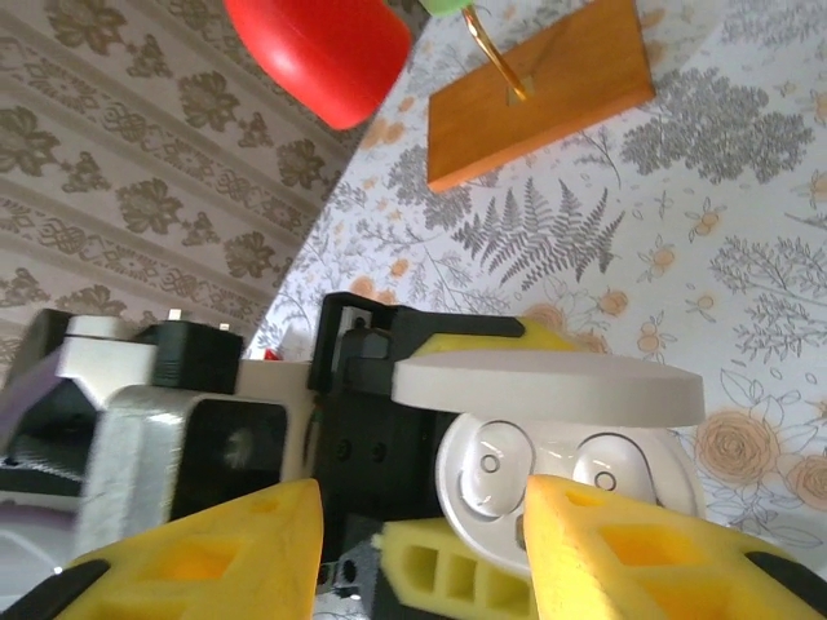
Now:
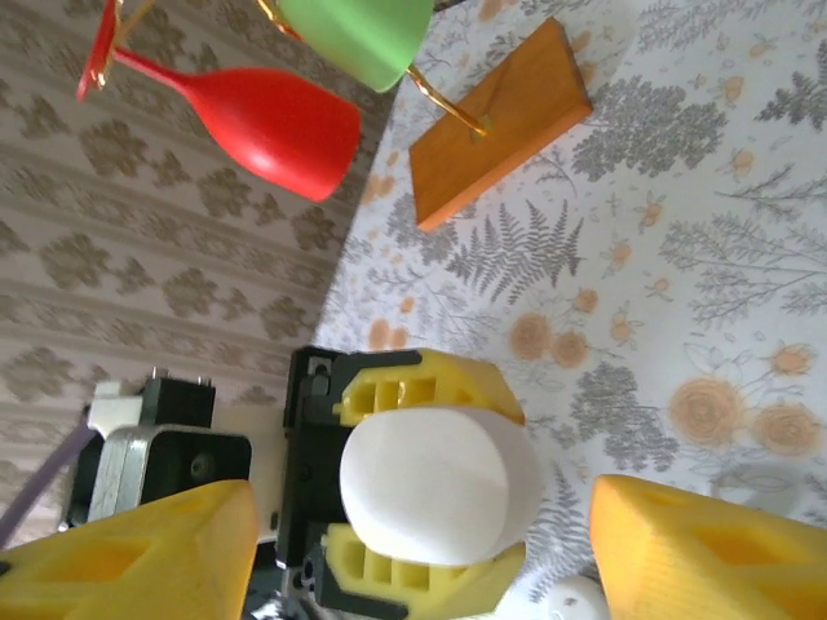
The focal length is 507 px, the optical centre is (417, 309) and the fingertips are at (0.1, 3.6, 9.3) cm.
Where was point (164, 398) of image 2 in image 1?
[188, 352]
